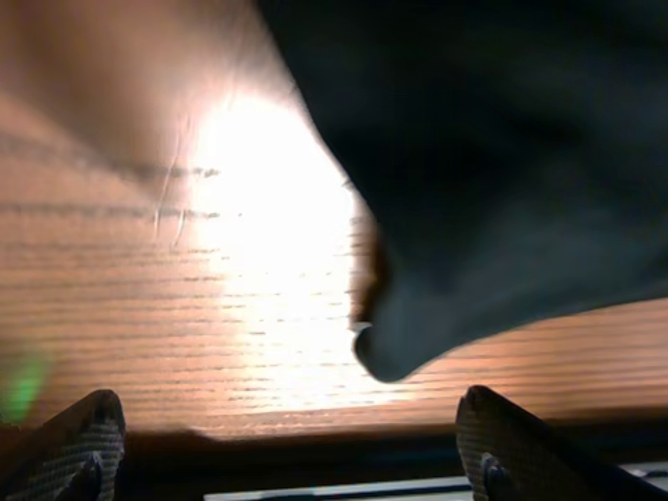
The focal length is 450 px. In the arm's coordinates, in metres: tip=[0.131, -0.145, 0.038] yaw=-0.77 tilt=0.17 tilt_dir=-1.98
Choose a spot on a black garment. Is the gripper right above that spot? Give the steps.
Black garment: at (525, 118)
Where the gripper would land: (278, 260)
Error right in the image ≈ 0.063 m
Error up in the image ≈ 0.044 m
Image right, in the arm's axes = (cos(yaw), sin(yaw)) = (cos(-0.77), sin(-0.77)) = (0.718, -0.696)
Image up, in the arm's axes = (-sin(yaw), cos(yaw)) = (0.696, 0.718)
Move = error right × image right + error up × image up = 0.063 × (0.718, -0.696) + 0.044 × (0.696, 0.718) = (0.076, -0.012) m
Target = tip + move = (0.131, -0.145) + (0.076, -0.012) = (0.207, -0.157) m
Distance to move = √(0.076² + (-0.012)²) = 0.077 m
Lined up (within 0.02 m)? 0.077 ≥ 0.02, so no
